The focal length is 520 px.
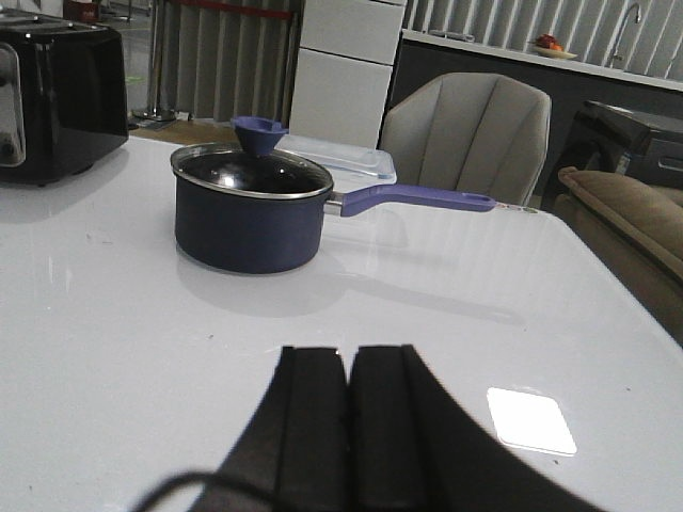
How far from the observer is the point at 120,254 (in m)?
0.543

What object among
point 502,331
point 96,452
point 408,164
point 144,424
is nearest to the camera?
point 96,452

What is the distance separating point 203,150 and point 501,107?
3.954ft

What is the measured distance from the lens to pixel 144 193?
27.49 inches

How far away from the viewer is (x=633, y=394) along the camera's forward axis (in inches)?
18.60

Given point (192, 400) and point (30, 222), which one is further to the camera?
point (30, 222)

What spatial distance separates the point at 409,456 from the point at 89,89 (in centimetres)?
73.7

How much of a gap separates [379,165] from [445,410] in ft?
2.171

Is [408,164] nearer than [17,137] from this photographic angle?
No

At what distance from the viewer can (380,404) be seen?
0.311 ft

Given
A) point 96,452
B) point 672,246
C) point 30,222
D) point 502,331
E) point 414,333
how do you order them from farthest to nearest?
1. point 672,246
2. point 30,222
3. point 502,331
4. point 414,333
5. point 96,452

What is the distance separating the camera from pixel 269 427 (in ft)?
0.284

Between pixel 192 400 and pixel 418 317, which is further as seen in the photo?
pixel 418 317

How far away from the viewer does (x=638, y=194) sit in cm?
147.2

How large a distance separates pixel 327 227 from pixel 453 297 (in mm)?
204

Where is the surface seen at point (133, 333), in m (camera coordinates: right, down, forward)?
(-0.165, 0.073, 0.428)

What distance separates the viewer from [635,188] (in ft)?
4.997

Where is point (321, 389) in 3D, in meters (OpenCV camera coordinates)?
(-0.003, 0.027, 0.097)

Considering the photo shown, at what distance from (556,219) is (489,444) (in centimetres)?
91.6

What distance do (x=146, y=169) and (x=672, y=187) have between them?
1.752 m

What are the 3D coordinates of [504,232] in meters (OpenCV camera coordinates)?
(0.258, -0.018, 0.817)

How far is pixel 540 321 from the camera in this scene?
0.569 metres

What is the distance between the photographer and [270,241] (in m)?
0.534
